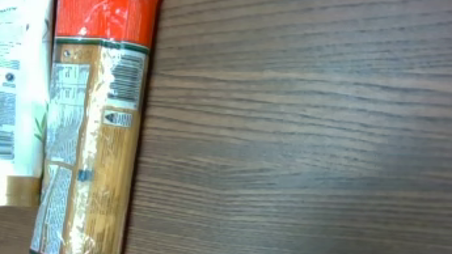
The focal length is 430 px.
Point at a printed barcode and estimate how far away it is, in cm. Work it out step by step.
Position in the image: (123, 89)
Endpoints: (122, 102), (129, 55)
Span in pixels = sqrt((129 - 122)^2 + (102 - 55)^2) = 48 px
Physical span ≈ 3.6 cm
Distance = focal length * physical span / span in pixels = 430 * 3.6 / 48 = 32.2 cm
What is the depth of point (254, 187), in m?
0.33
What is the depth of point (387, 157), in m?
0.29
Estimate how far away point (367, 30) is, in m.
0.29
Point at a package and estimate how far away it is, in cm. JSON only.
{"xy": [106, 13], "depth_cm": 32.3}
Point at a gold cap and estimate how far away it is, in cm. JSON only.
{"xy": [8, 191], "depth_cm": 35.4}
